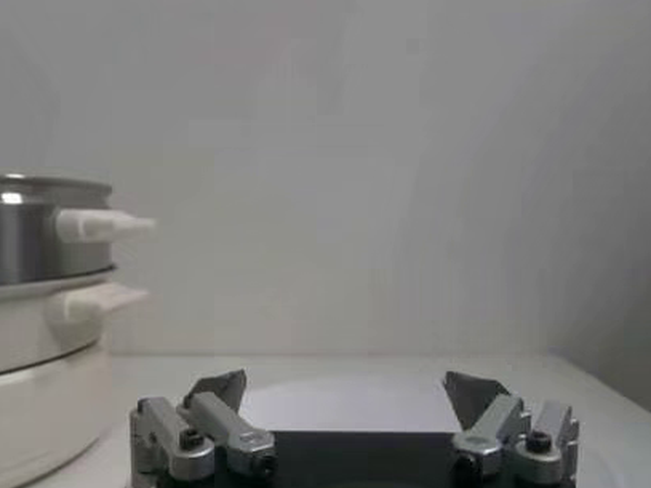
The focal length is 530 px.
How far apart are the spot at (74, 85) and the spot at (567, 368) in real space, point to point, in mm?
754 mm
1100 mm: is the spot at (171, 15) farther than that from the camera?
no
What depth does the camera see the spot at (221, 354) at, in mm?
733 mm
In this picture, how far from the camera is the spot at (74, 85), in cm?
71.5 cm
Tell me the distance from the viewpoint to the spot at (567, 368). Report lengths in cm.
66.5 cm
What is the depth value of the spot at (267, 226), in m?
0.726 m
